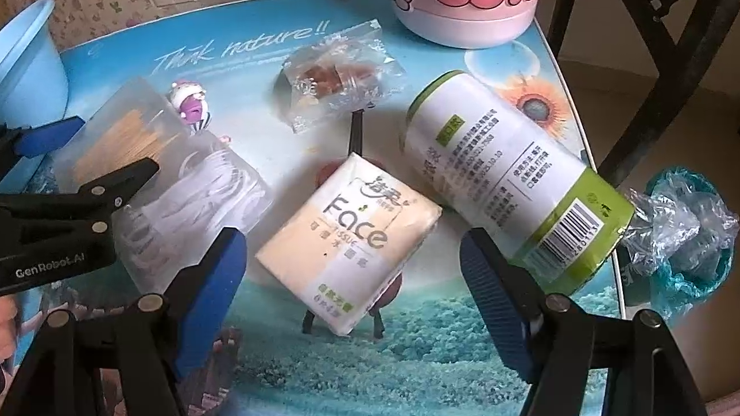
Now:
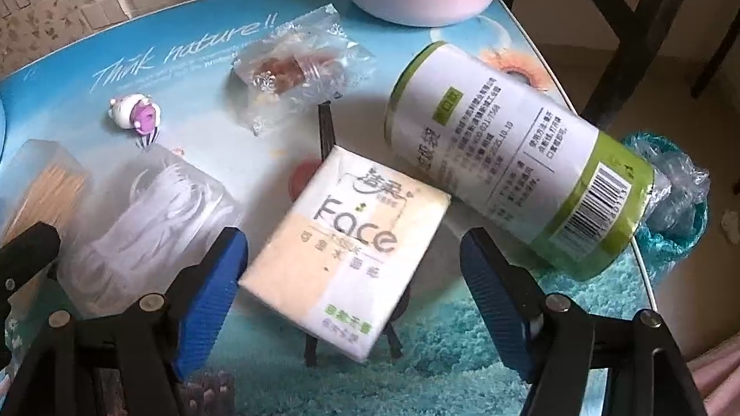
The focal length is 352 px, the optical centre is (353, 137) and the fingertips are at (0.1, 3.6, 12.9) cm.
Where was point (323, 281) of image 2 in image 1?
[321, 264]
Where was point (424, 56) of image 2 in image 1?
[438, 83]
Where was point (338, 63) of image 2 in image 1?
[373, 77]
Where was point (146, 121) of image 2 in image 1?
[192, 115]
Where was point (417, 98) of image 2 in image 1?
[426, 120]
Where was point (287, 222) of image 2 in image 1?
[302, 212]
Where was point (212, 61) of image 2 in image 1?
[265, 60]
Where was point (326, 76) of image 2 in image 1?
[362, 87]
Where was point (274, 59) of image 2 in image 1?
[318, 67]
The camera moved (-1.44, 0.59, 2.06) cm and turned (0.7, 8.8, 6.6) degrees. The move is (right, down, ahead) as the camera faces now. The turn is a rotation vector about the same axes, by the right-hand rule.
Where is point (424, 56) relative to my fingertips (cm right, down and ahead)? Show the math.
In image 1: (438, 83)
Lens distortion: small
With the camera's turn undone = (438, 83) rotated by (-0.7, -8.8, -6.6) degrees = (376, 82)
Shift in x = 376 - 424 = -48 px
Pixels from centre = 376 - 353 = 23 px
Depth = (focal length * move right - pixels from centre * move ahead) / shift = (352 * (-1.44) - 23 * 2.06) / (-48) = (-506.88 - 47.38) / (-48) = -554.26 / (-48) = 11.5 cm
Right of the camera = (x - centre x) * depth / focal length = (424 - 353) * 11.5 / 352 = 2.3 cm
Down from the camera = (y - centre y) * depth / focal length = (56 - 137) * 11.5 / 352 = -2.6 cm
From the fingertips = (right, down, depth) - fingertips = (2.3, -2.6, 11.5) - (0.1, 3.6, 12.9) = (2.2, -6.2, -1.4) cm
Between the fingers? no
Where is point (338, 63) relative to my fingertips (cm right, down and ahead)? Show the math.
In image 1: (373, 77)
Lens distortion: small
With the camera's turn undone = (373, 77) rotated by (-0.7, -8.8, -6.6) degrees = (312, 82)
Shift in x = 312 - 338 = -26 px
Pixels from centre = 312 - 353 = -41 px
Depth = (focal length * move right - pixels from centre * move ahead) / shift = (352 * (-1.44) - (-41) * 2.06) / (-26) = (-506.88 - (-84.46)) / (-26) = -422.42 / (-26) = 16.2 cm
Right of the camera = (x - centre x) * depth / focal length = (338 - 353) * 16.2 / 352 = -0.7 cm
Down from the camera = (y - centre y) * depth / focal length = (63 - 137) * 16.2 / 352 = -3.4 cm
From the fingertips = (right, down, depth) - fingertips = (-0.7, -3.4, 16.2) - (0.1, 3.6, 12.9) = (-0.8, -7.0, 3.3) cm
Between the fingers? no
